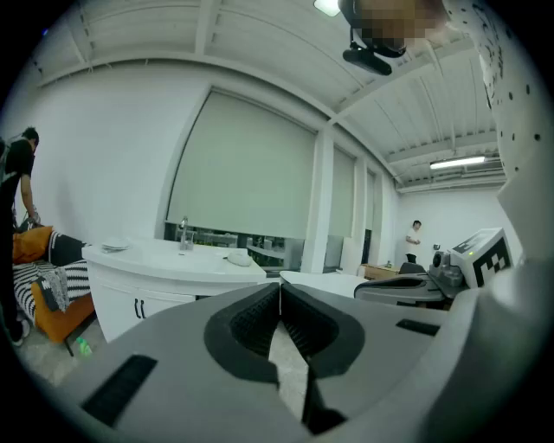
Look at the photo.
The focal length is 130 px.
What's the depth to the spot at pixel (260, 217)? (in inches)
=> 52.9
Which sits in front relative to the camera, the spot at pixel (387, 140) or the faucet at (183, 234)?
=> faucet at (183, 234)
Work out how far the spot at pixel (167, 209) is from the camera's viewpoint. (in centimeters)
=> 95.9
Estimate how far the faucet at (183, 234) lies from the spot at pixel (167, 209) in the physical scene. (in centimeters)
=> 37.9
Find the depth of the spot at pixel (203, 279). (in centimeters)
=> 52.4
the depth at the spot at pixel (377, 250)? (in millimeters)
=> 2325
